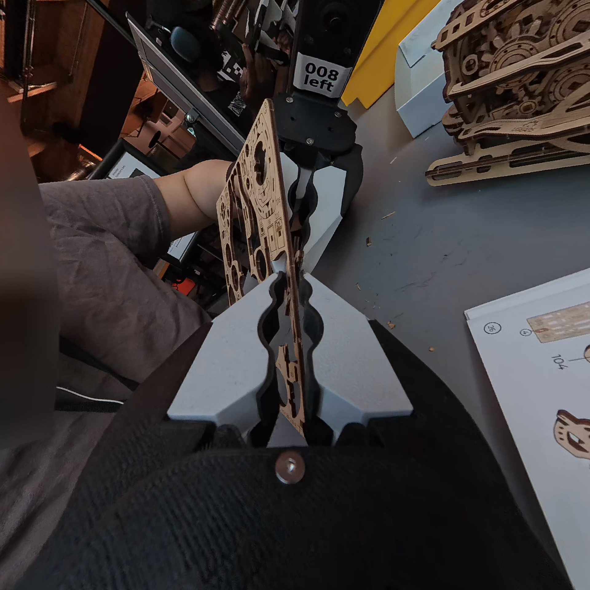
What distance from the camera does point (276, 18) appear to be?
533 millimetres

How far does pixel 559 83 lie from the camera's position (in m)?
0.112

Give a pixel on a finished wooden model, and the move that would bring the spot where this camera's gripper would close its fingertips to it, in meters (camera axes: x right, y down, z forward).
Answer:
(517, 96), offset (0.117, -0.090, -0.024)

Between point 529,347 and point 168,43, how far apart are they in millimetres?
1024

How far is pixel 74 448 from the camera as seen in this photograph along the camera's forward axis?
0.228 metres

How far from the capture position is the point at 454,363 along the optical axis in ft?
0.400

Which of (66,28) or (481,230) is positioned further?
(66,28)

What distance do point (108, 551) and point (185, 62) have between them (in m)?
1.069

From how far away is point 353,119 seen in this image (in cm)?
40.9

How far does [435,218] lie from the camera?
176 mm

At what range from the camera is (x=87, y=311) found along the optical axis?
0.282m

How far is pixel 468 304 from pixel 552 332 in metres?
0.036

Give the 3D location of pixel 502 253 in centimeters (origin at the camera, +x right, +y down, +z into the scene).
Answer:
(11.0, -2.2, 13.0)

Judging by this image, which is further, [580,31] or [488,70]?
[488,70]

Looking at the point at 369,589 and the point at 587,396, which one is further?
the point at 587,396

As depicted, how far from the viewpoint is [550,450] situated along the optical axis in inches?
3.10

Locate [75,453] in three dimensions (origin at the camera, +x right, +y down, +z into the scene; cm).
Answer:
(-20.1, 14.5, 22.6)

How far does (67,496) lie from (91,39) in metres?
6.135
